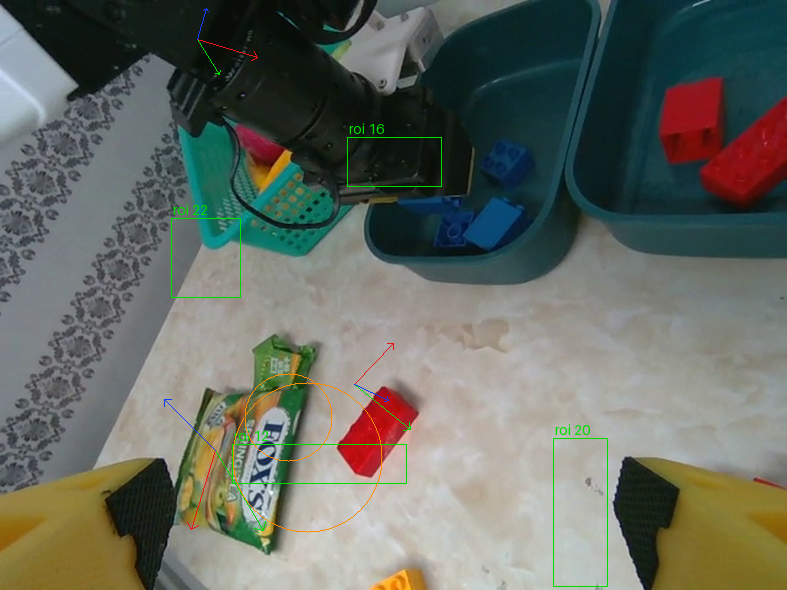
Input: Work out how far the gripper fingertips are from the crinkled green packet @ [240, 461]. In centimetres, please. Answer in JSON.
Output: {"value_cm": 38.2}
